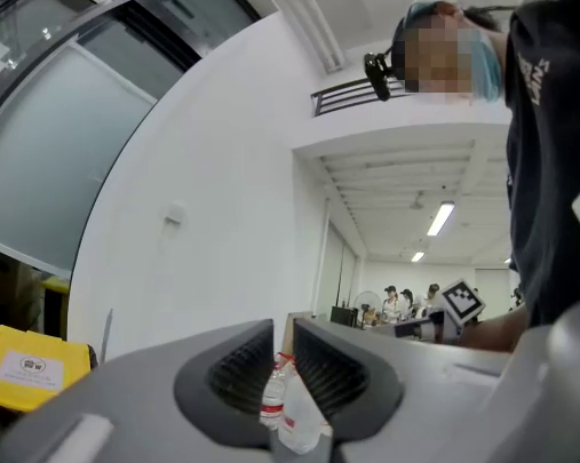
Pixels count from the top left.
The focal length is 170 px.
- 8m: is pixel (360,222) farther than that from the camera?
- No
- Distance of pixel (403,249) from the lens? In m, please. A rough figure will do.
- 4.5m
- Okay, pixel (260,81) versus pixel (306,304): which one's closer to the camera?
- Pixel (260,81)
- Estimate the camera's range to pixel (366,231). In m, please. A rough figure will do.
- 4.0m
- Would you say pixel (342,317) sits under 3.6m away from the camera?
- Yes
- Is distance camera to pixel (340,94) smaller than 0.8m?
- No
